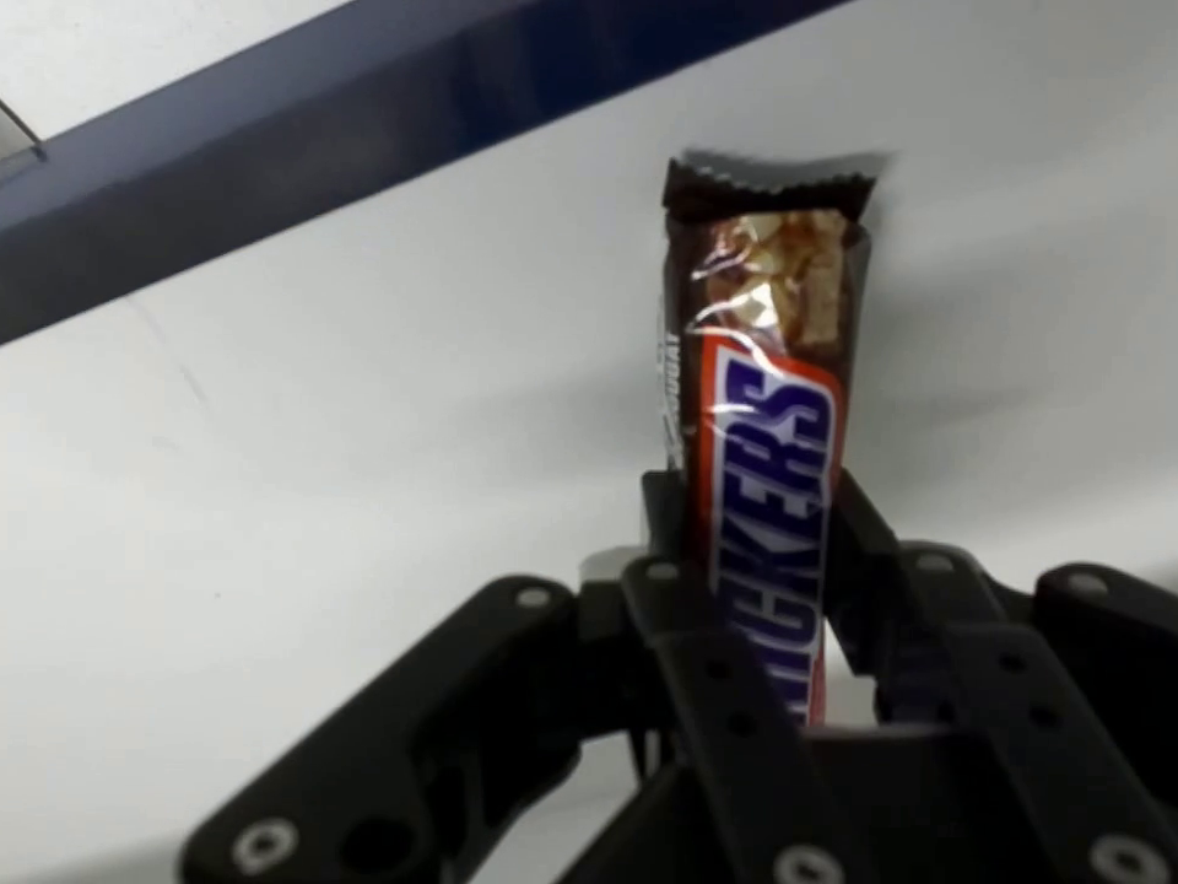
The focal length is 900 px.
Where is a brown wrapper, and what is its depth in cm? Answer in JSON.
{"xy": [769, 247], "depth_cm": 13.2}
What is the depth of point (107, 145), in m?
0.19
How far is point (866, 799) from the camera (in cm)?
8.6
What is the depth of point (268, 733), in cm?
27.5
